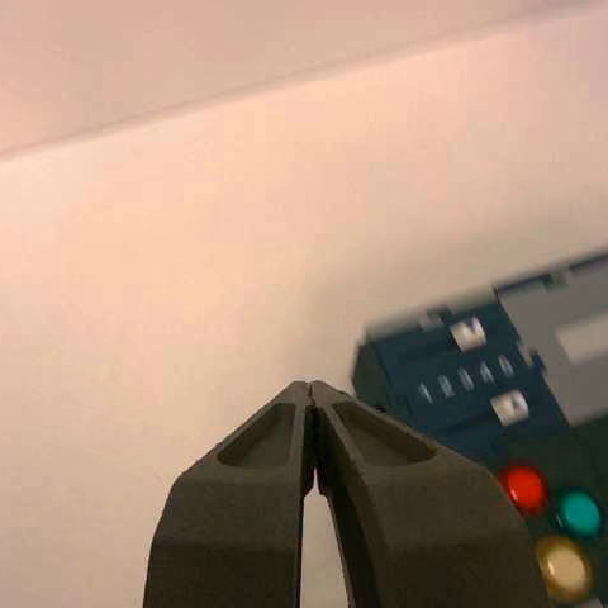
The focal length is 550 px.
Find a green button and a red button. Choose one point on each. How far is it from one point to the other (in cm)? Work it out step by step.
Green button: at (578, 507), depth: about 32.3 cm
Red button: at (522, 481), depth: about 33.1 cm
Offset in the image plane: about 3.3 cm
Depth offset = 33.1 - 32.3 = 0.8 cm
Total distance = sqrt(offset in the image plane^2 + depth offset^2) = sqrt(3.3^2 + 0.8^2) = 3.4 cm
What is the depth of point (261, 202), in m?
0.549
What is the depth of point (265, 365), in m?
0.472
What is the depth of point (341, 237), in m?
0.525
